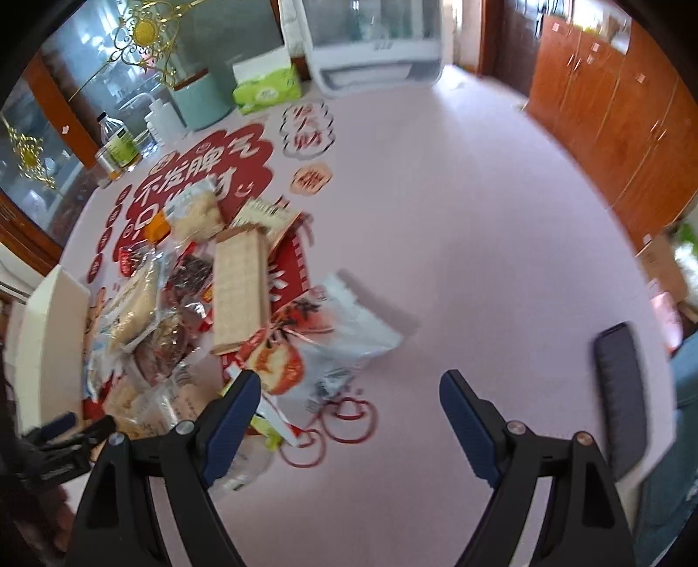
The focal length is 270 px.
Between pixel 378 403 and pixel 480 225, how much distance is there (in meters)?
0.196

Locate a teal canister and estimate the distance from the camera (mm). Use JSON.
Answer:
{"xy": [199, 100], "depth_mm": 375}

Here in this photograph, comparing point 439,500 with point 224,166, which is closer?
point 439,500

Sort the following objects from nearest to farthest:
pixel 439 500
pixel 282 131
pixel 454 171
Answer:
1. pixel 439 500
2. pixel 454 171
3. pixel 282 131

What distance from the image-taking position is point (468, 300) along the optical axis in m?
0.214

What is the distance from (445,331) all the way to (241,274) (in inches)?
7.26

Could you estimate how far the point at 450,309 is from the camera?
0.213 m

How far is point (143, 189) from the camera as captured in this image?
0.385m

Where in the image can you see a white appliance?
(371, 39)

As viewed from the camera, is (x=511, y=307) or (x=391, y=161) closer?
(x=511, y=307)

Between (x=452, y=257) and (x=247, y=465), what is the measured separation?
25.9cm

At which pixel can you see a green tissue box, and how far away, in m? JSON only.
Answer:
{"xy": [266, 85], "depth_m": 0.376}

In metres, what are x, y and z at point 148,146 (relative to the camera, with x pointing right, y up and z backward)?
(-0.508, 0.387, -0.443)

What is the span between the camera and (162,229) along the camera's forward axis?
0.976ft

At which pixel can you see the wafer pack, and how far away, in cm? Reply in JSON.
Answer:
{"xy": [240, 292], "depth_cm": 22.6}

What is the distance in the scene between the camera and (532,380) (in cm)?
17.8

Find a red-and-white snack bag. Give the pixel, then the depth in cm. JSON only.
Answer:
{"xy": [314, 344], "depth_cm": 16.7}

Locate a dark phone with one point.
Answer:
[619,392]

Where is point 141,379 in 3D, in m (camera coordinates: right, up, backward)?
(-0.217, -0.082, -0.207)

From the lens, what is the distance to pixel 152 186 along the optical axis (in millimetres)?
379

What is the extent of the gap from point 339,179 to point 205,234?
0.167m

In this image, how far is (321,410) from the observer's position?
7.66 inches

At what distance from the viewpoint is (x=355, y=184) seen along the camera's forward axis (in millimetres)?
285
